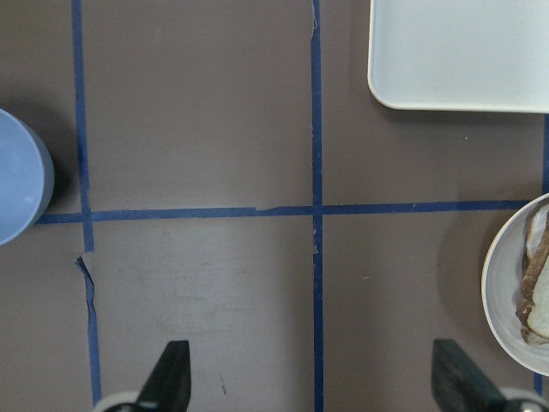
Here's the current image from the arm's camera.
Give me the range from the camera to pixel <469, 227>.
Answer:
418 millimeters.
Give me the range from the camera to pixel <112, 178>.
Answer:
410 millimeters.
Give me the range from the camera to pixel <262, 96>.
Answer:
404 millimeters.
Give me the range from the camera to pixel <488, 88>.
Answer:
403 millimeters.
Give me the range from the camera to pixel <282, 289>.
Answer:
422 millimeters.
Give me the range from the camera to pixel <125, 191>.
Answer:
411 millimeters.
